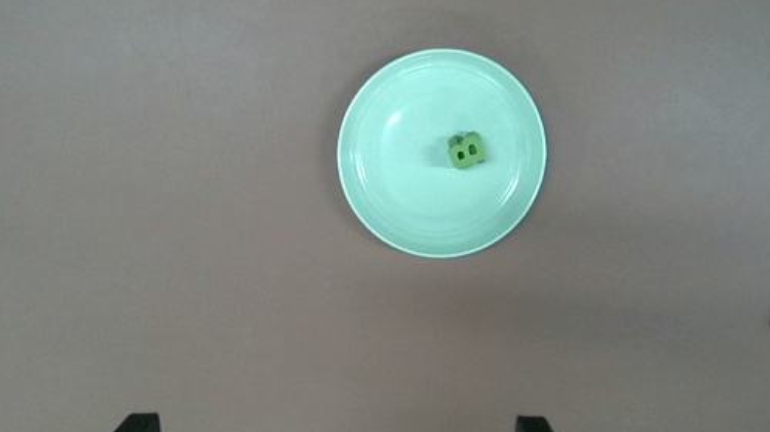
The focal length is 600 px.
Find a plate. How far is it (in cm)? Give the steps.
Location: (429, 208)
Edges: (338, 154), (546, 154)
Size in pixels = 546 − 338 = 208 px
Physical size ≈ 20.0 cm
Depth = focal length × physical size ÷ size in pixels = 600 × 20.0 ÷ 208 = 57.7 cm
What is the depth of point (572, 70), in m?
0.588
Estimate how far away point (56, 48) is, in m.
0.589
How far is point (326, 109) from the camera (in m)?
0.596
